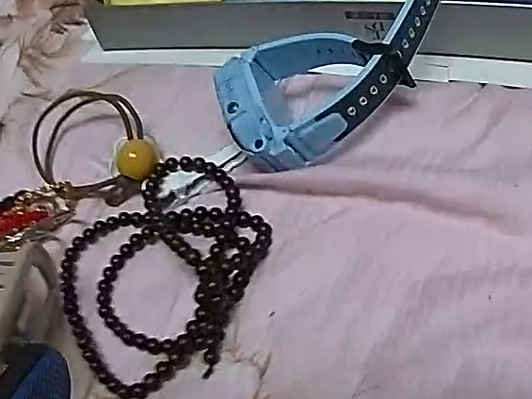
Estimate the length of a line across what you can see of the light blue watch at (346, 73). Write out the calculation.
True size: about 8.6 cm
Edge pixels: (230, 130), (424, 36)
Apparent size = sqrt((424 - 230)^2 + (130 - 36)^2) = 216 px
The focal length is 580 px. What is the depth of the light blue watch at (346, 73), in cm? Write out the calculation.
Depth = focal length * true size / apparent size = 580 * 8.6 / 216 = 23.1 cm
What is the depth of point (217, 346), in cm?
18.4
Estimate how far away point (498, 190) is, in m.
0.203
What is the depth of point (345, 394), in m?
0.165
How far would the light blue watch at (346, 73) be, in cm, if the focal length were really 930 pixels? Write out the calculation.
Depth = focal length * true size / apparent size = 930 * 8.6 / 216 = 37.0 cm
